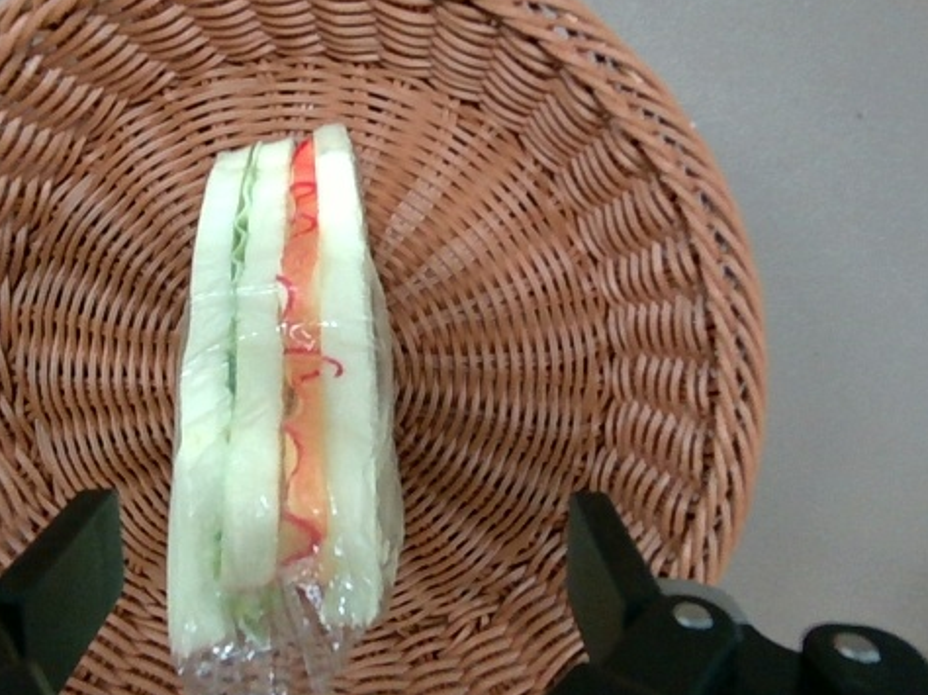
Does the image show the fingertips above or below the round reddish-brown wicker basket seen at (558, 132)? In the image, the fingertips are below the round reddish-brown wicker basket seen at (558, 132).
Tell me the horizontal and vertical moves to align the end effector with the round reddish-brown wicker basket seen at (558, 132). 2.4 inches to the right and 3.1 inches up to line up with the round reddish-brown wicker basket seen at (558, 132).
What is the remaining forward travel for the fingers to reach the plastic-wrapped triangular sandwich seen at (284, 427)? 0.9 inches more.
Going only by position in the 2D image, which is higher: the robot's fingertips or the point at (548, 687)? In the 2D image, the robot's fingertips appear higher than the point at (548, 687).
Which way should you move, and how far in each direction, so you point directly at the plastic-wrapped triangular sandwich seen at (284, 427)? Shift 0.7 inches to the left and 0.3 inches up.
